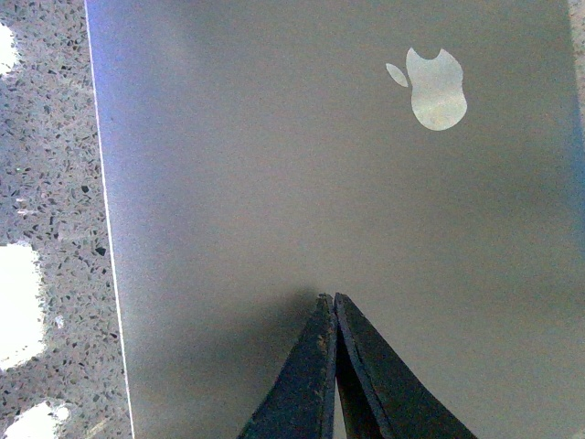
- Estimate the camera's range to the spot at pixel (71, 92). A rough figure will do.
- Close to 0.13 meters.
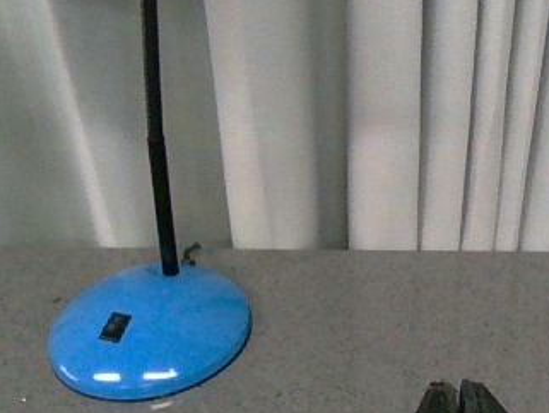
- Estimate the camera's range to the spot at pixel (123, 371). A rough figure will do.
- Close to 0.44 meters.
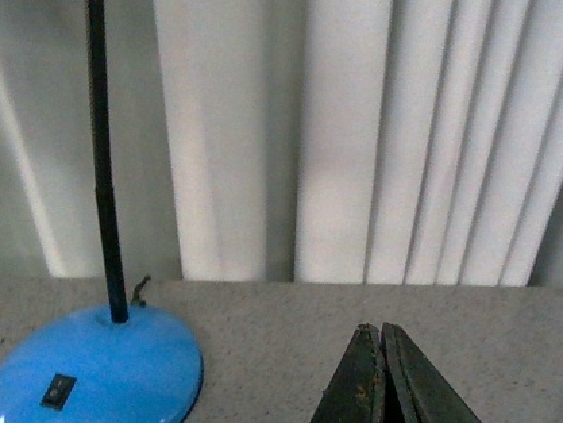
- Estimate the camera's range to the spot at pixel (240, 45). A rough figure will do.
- Close to 0.36 meters.
